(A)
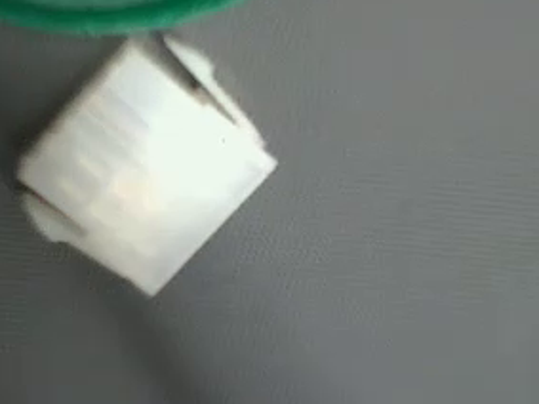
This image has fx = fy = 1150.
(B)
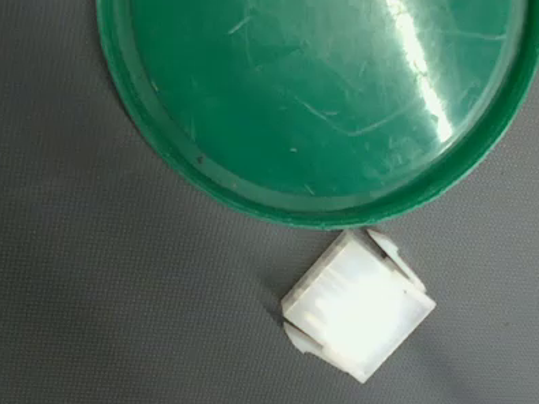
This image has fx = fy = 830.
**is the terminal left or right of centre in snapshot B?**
right

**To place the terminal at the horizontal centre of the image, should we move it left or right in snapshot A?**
right

